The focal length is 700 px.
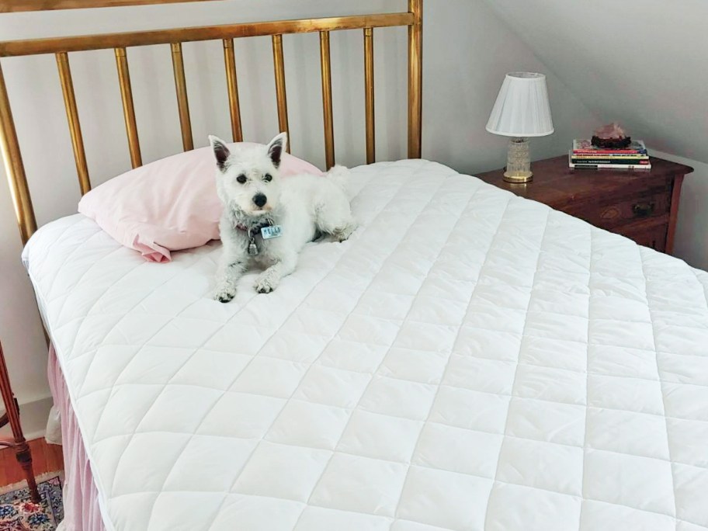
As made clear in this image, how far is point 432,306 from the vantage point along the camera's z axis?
151 cm

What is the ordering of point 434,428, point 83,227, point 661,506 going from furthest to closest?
1. point 83,227
2. point 434,428
3. point 661,506

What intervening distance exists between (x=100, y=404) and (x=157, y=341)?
178mm

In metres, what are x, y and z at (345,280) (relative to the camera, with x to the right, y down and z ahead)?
(-0.02, 0.04, 1.65)

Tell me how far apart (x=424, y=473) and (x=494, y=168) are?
226 centimetres

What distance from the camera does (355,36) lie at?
254 centimetres

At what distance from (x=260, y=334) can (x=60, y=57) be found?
3.62 feet

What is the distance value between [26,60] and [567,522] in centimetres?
192

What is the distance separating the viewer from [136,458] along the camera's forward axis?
109 centimetres

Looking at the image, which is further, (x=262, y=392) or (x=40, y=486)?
(x=40, y=486)

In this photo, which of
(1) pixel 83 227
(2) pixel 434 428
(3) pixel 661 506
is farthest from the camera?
(1) pixel 83 227

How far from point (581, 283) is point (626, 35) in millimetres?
1126

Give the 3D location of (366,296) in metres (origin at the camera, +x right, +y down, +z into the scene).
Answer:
(0.03, 0.07, 1.57)

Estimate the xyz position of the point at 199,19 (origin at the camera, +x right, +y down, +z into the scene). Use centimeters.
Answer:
(-49, -79, 223)

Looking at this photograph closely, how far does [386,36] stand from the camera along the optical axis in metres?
2.61

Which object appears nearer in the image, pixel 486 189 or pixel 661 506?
pixel 661 506

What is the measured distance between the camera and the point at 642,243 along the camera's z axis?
280cm

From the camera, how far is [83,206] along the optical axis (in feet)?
6.58

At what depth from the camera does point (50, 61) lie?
2.06 metres

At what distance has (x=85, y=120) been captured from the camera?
219cm

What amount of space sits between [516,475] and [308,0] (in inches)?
74.4

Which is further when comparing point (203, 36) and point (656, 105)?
point (656, 105)

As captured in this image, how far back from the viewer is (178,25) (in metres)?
2.20
